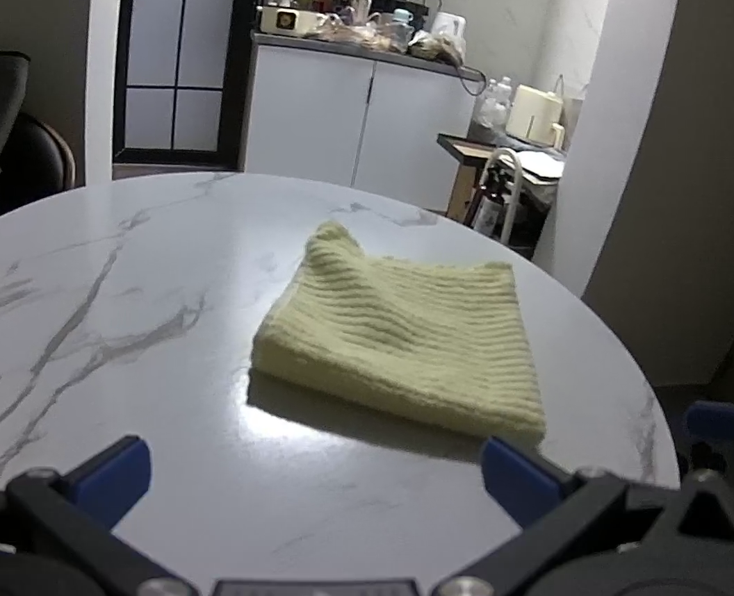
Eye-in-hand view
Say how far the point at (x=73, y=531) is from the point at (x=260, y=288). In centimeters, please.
approximately 30.5 cm

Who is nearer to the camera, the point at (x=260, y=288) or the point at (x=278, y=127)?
the point at (x=260, y=288)

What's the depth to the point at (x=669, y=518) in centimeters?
approximately 7.1 cm

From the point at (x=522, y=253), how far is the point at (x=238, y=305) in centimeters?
approximately 129.3 cm

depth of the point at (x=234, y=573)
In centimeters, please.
approximately 17.7 cm

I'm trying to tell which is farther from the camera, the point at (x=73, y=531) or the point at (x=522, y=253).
the point at (x=522, y=253)

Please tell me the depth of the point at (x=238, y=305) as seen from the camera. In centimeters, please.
approximately 34.0 cm

